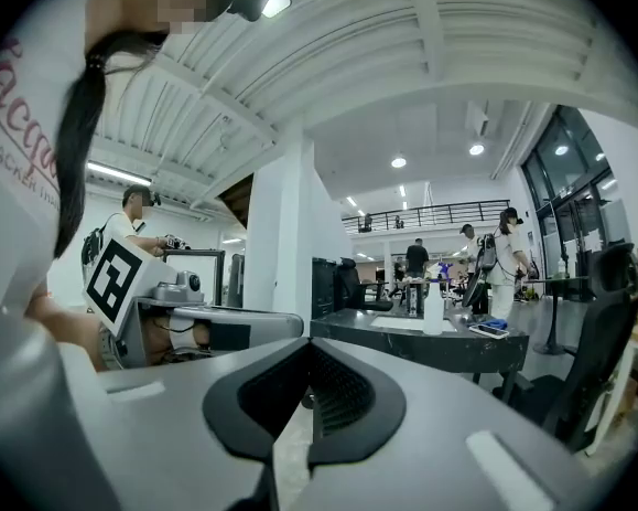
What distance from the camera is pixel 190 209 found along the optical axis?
3298 millimetres

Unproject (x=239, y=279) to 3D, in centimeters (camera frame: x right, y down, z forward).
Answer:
(-100.8, 30.4, 197.2)

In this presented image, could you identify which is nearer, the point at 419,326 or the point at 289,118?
the point at 419,326

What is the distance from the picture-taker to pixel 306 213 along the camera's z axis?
4.810 feet

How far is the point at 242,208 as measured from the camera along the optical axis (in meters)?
3.157

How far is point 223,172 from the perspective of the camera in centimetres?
234.0

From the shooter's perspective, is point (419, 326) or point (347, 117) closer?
point (419, 326)

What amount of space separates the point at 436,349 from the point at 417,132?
6190mm

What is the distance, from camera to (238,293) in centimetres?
195.9

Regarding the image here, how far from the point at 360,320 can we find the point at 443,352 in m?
0.437

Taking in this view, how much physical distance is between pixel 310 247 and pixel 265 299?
3.494ft

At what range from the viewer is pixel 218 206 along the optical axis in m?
3.597

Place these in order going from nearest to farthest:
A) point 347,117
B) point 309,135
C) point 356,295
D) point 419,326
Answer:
1. point 419,326
2. point 347,117
3. point 309,135
4. point 356,295

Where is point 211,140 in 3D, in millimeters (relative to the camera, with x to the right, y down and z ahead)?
(-1442, -1569, 1764)

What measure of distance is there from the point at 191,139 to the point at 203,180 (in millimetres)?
913

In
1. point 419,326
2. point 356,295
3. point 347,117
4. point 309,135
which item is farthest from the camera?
point 356,295

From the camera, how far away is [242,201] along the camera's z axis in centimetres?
299.7

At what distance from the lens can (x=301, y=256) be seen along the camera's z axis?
53.07 inches

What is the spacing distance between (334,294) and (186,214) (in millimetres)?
3937

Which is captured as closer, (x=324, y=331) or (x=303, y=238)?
(x=324, y=331)

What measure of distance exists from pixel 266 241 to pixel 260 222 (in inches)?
10.25

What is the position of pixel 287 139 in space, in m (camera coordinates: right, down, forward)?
(-0.339, -1.261, 1.595)

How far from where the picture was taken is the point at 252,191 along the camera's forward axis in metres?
2.152
